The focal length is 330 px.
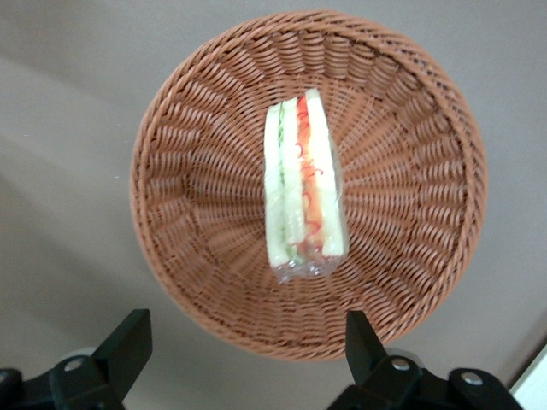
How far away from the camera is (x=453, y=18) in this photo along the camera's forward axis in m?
0.28

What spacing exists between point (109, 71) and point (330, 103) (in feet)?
0.71

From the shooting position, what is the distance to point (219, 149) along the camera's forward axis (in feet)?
1.03

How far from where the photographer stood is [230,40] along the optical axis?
251 mm

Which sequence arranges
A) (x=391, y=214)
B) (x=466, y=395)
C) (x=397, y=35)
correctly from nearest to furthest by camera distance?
(x=466, y=395) < (x=397, y=35) < (x=391, y=214)

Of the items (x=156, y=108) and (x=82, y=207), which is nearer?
(x=156, y=108)

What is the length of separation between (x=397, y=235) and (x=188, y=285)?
202 mm

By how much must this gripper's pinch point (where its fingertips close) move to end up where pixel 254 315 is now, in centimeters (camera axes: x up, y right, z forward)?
(-5.1, -0.9, 15.9)

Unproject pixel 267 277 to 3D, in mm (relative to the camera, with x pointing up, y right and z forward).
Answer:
(-68, -8, 333)

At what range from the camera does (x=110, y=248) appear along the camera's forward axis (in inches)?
14.21

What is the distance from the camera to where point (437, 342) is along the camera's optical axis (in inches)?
13.58

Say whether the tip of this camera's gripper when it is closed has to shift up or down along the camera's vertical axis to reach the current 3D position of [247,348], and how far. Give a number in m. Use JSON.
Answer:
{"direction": "down", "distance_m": 0.075}

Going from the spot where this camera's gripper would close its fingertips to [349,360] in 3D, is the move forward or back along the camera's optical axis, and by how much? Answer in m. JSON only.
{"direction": "back", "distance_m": 0.026}

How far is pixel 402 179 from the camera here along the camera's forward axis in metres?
0.30

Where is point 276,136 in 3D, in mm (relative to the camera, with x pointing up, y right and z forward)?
(56, 0, 256)

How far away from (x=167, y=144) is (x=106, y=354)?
0.699 ft

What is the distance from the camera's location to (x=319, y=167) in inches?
8.93

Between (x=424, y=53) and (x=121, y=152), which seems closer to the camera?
(x=424, y=53)

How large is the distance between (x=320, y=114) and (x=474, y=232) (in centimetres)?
15.4

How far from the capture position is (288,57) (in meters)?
0.27

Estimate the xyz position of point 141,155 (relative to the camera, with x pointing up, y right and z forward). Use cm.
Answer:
(4.5, -11.4, 27.9)

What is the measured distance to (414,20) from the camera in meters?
0.28

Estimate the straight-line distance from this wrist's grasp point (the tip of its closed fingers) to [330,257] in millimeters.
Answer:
65

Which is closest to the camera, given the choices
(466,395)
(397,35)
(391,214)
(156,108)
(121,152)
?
(466,395)

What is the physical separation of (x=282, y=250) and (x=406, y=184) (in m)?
0.16

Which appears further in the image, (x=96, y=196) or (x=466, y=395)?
(x=96, y=196)

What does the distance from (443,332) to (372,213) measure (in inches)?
6.04
